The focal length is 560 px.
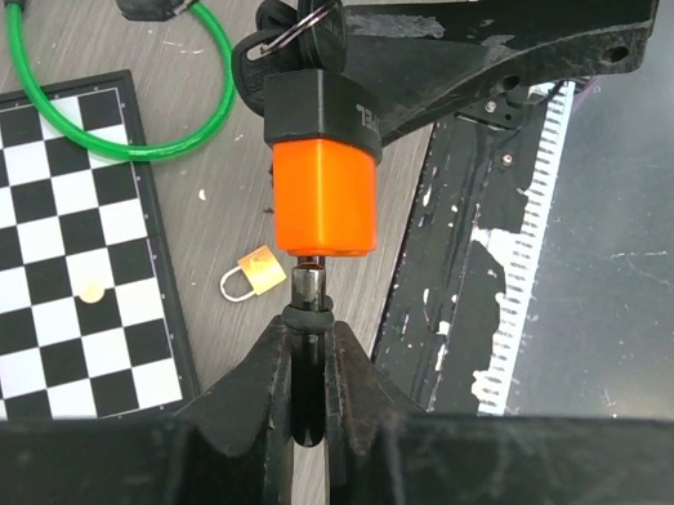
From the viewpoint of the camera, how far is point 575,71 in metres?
0.181

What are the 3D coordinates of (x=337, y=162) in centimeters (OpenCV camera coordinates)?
(0.0, -2.1, 12.9)

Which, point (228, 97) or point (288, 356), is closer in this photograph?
point (288, 356)

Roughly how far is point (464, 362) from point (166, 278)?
27.9 centimetres

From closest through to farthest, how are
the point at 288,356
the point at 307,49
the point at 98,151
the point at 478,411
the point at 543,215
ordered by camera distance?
the point at 288,356, the point at 307,49, the point at 98,151, the point at 478,411, the point at 543,215

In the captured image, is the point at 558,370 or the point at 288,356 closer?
the point at 288,356

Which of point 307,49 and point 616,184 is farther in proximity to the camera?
point 616,184

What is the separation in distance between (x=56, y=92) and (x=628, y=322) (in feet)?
1.889

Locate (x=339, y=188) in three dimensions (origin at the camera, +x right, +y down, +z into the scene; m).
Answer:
(0.000, -0.015, 0.130)

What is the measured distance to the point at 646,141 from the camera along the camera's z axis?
57.3 centimetres

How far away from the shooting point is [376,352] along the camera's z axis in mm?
511

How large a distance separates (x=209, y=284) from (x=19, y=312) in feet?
0.526

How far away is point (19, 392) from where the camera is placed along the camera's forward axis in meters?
0.451

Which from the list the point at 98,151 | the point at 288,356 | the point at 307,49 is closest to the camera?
the point at 288,356

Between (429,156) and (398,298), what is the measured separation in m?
0.142

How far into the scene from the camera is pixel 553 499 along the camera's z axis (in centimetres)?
3.2

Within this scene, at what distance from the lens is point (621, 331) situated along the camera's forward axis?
53.8 cm

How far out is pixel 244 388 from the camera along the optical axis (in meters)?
0.088

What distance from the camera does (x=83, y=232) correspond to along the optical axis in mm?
477

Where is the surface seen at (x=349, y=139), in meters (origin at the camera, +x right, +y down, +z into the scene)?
(0.003, -0.026, 0.131)

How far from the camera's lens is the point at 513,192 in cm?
54.7

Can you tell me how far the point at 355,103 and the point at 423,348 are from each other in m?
0.408

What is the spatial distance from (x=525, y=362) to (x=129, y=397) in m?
0.355
